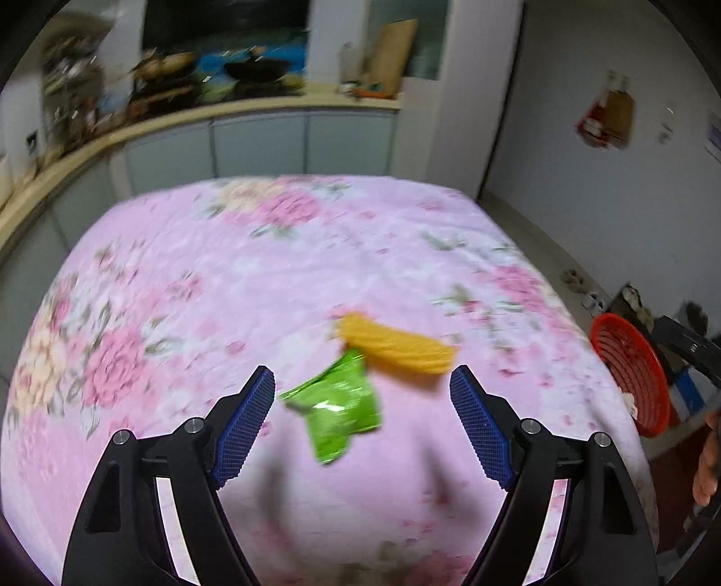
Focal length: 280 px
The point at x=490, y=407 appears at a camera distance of 8.2 centimeters.
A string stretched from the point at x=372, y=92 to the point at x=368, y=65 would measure 34.4 centimeters.
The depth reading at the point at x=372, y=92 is 94.7 centimeters.
